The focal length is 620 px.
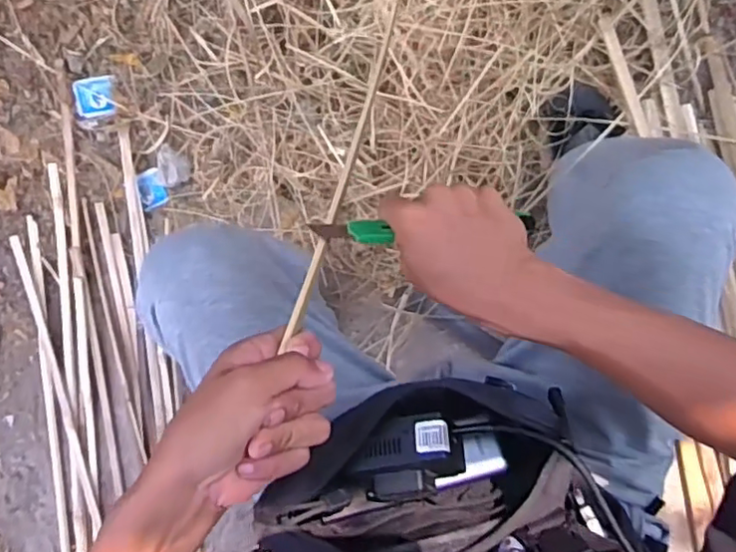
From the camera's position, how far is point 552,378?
1.919 ft

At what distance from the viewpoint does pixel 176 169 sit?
1.007m

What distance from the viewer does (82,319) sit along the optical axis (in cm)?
102.4

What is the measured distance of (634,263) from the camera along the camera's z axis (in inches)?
19.78

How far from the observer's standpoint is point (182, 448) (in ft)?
1.137

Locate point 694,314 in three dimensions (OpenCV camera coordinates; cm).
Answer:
(27.1, 3.2, 50.8)

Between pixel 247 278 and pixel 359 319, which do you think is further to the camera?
pixel 359 319

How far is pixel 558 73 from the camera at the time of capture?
0.907 meters

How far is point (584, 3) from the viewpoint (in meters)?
0.895

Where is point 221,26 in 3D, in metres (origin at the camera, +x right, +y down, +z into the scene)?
(-0.228, -0.389, 0.964)

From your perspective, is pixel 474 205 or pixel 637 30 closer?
pixel 474 205

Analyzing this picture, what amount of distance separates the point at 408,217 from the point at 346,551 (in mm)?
224

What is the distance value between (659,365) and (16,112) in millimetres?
1017

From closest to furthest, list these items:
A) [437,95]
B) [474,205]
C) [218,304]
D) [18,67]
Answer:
[474,205] < [218,304] < [437,95] < [18,67]

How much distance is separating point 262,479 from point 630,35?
0.884 meters

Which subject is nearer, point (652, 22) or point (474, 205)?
point (474, 205)

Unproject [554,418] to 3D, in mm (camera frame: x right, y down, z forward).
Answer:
(128, 98, 427)

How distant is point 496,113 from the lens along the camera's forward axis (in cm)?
91.0

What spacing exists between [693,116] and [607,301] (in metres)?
0.671

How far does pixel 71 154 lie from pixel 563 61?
787 millimetres

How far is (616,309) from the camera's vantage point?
1.359ft

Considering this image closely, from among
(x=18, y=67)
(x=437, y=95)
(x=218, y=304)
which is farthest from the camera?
(x=18, y=67)

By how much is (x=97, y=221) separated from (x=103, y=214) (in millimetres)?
15
